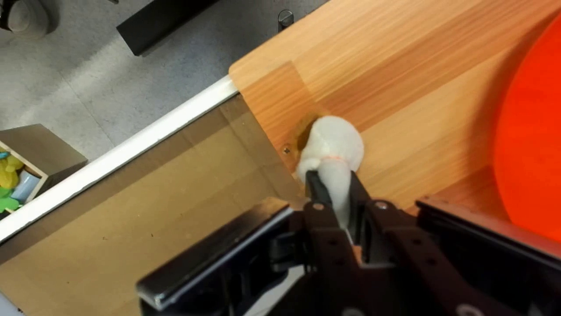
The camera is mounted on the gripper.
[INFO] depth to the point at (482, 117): 20.9 centimetres
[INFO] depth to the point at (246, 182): 31.0 centimetres
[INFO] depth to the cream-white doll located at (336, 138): 19.5 centimetres
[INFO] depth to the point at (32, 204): 24.7 centimetres
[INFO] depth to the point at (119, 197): 31.2 centimetres
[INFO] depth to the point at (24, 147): 71.0 centimetres
